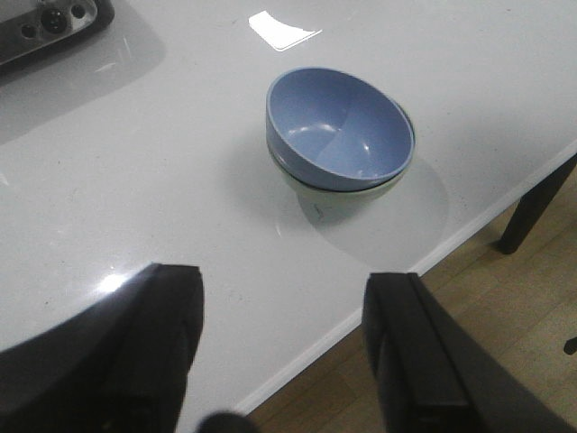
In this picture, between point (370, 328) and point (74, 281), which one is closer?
point (370, 328)

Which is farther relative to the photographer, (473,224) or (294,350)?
(473,224)

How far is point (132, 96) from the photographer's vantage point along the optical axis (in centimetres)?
51.0

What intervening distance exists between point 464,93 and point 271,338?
1.127 feet

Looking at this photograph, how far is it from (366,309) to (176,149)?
385 mm

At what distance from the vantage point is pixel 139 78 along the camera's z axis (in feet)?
1.730

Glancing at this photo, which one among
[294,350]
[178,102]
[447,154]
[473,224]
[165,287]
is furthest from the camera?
[178,102]

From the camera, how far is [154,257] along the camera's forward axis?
394 mm

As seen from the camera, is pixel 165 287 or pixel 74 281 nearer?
pixel 165 287

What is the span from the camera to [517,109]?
19.03 inches

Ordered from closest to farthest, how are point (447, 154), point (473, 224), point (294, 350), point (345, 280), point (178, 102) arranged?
1. point (294, 350)
2. point (345, 280)
3. point (473, 224)
4. point (447, 154)
5. point (178, 102)

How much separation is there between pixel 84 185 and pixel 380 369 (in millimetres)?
413

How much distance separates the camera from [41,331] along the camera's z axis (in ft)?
1.185

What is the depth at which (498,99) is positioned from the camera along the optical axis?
0.492 m

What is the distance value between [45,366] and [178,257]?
329 millimetres

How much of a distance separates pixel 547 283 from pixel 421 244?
0.979 metres

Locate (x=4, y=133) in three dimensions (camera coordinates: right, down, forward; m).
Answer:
(-0.309, -0.069, 0.484)

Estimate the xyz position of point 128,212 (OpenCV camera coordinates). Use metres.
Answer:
(-0.153, 0.015, 0.421)

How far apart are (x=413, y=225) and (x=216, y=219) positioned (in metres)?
0.182

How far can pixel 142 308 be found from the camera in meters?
0.095

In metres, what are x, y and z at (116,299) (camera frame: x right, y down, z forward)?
(-0.036, 0.022, 0.093)

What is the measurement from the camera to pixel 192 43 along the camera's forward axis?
1.843ft

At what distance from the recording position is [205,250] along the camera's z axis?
397 mm
